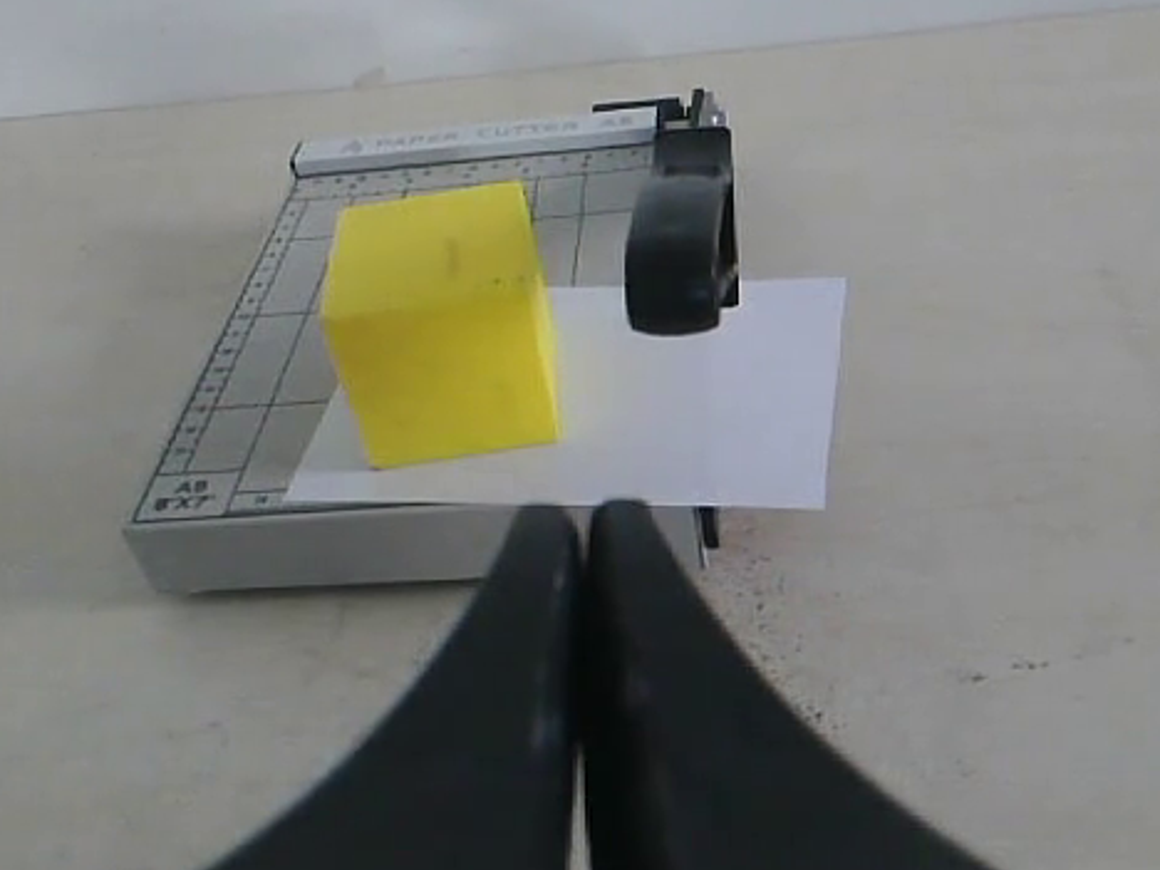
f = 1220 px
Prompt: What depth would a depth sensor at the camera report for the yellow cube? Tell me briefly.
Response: Seen from the camera, the yellow cube lies at a depth of 13.6 inches.

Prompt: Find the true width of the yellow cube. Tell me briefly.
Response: The yellow cube is approximately 2.5 inches in width.

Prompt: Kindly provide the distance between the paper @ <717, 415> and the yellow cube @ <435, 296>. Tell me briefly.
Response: The distance from the paper @ <717, 415> to the yellow cube @ <435, 296> is 3.8 inches.

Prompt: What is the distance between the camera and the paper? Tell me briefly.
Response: The z-distance from the camera to the paper is 14.8 inches.

